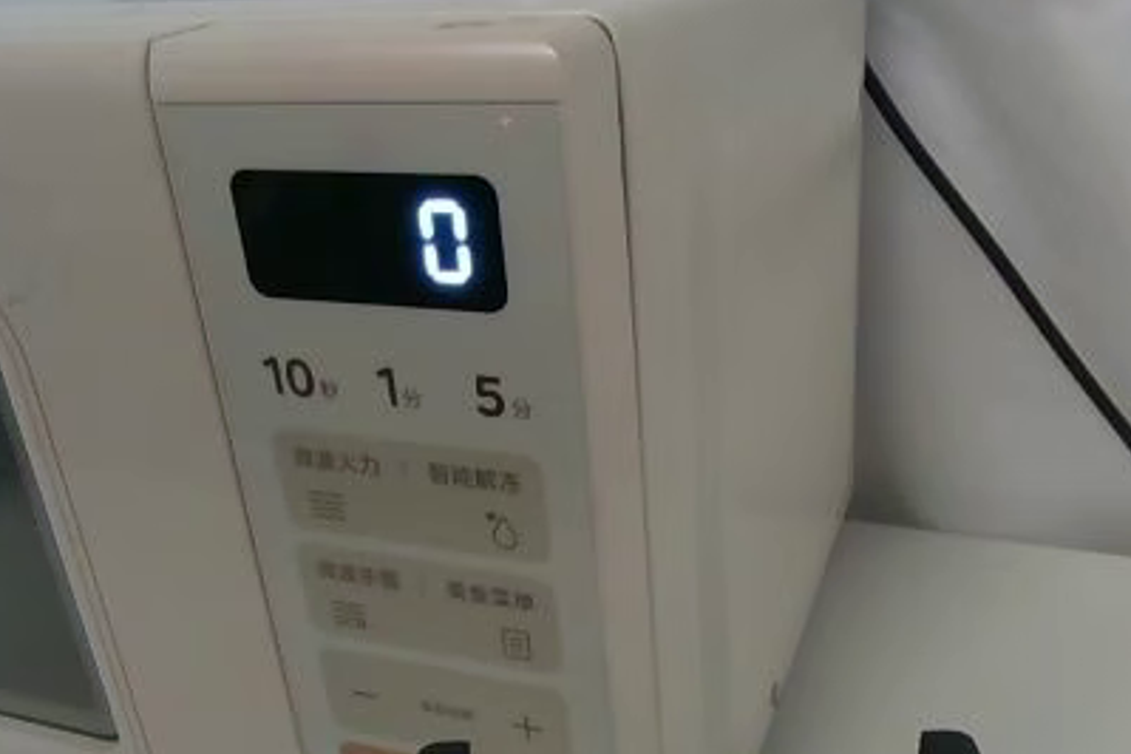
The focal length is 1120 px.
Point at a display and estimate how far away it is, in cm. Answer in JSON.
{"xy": [401, 239], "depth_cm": 19.1}
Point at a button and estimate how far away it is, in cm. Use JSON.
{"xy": [514, 721], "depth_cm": 23.2}
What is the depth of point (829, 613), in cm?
45.8
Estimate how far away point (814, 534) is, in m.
0.429
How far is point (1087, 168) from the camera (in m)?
0.420
